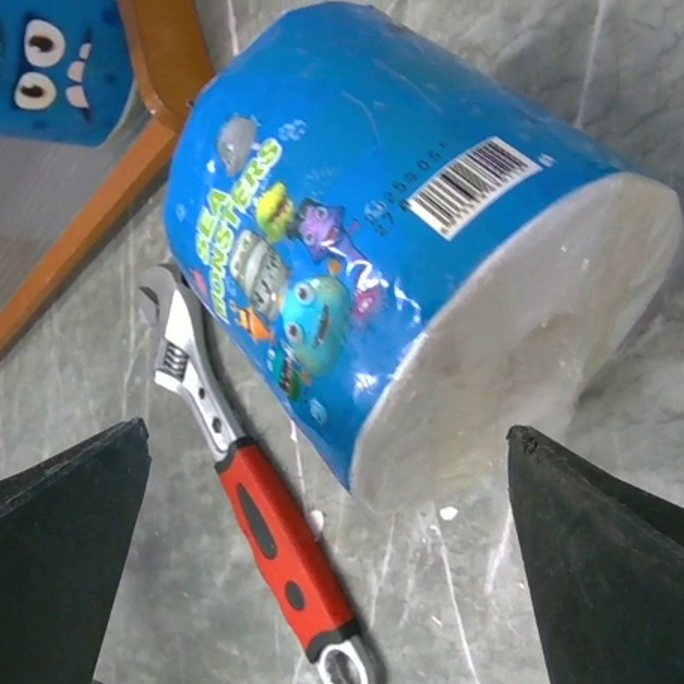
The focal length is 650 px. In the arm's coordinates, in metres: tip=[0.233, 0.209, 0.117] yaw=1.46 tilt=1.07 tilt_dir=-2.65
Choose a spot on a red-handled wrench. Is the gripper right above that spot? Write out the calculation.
Red-handled wrench: pixel (294, 564)
Where the gripper would land: (322, 437)
Error right in the image ≈ -0.119 m
Error up in the image ≈ -0.087 m
Image right, in the arm's axes = (cos(yaw), sin(yaw)) = (cos(1.46), sin(1.46)) = (0.111, 0.994)
Image up, in the arm's axes = (-sin(yaw), cos(yaw)) = (-0.994, 0.111)
Move = error right × image right + error up × image up = -0.119 × (0.111, 0.994) + (-0.087) × (-0.994, 0.111) = (0.073, -0.128) m
Goal = tip + move = (0.233, 0.209) + (0.073, -0.128) = (0.306, 0.081) m
Length of the move = √(0.073² + (-0.128)²) = 0.147 m
Lined up (within 0.02 m)? 0.147 ≥ 0.02, so no
